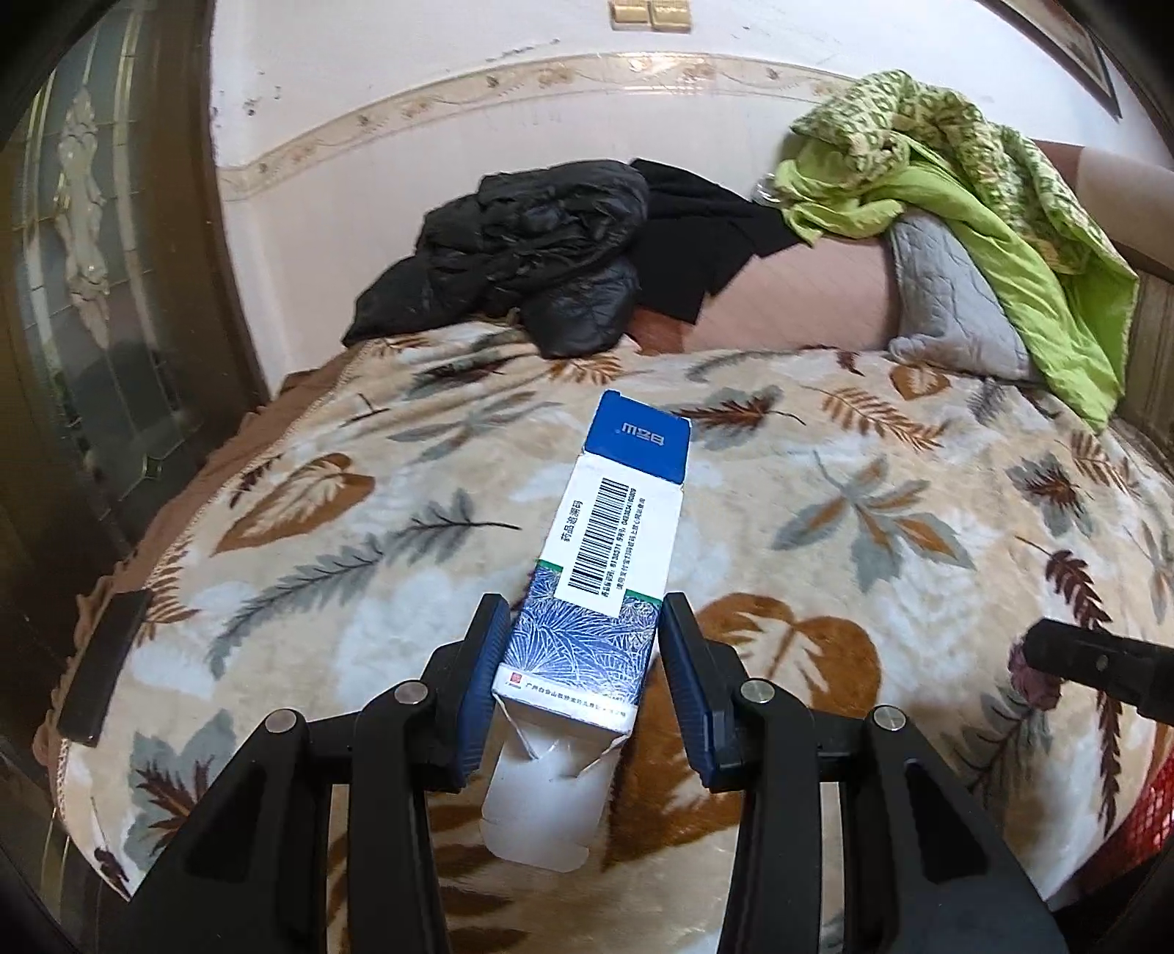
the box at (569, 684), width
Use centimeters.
3.4

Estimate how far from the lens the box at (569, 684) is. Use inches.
3.8

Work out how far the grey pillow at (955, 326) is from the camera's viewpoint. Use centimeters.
46.5

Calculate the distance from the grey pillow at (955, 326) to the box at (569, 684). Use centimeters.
71.9

